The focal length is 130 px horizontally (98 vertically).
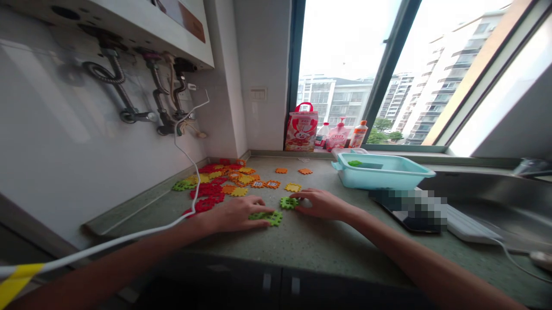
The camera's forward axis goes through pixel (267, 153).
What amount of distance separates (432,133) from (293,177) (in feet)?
3.351

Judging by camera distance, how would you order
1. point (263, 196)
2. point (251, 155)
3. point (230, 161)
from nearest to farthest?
point (263, 196) → point (230, 161) → point (251, 155)

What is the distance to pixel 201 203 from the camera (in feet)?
1.345

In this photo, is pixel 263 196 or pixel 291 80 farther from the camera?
pixel 291 80

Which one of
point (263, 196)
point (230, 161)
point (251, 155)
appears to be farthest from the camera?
point (251, 155)

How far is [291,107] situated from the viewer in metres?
0.769

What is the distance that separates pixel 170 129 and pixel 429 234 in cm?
80.0

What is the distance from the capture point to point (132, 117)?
347 millimetres

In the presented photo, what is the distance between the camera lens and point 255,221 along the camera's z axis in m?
0.311

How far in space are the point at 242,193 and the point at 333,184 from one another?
0.350 m

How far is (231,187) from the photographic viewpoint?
0.493m

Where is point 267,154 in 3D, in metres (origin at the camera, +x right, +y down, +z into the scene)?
(0.002, 0.010, 0.837)

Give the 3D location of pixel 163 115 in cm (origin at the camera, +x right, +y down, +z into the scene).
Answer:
(-32.6, -15.7, 41.8)

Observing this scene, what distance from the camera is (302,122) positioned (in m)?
0.675

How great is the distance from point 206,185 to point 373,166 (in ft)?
2.227

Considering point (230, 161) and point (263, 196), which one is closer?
point (263, 196)

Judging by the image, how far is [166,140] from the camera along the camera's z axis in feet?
1.491

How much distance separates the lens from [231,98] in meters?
0.555

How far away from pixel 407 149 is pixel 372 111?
466 mm

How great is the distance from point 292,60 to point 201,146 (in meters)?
0.714

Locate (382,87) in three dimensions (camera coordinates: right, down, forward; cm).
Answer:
(57.1, -42.7, 65.8)

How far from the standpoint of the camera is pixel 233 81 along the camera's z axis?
0.557 meters
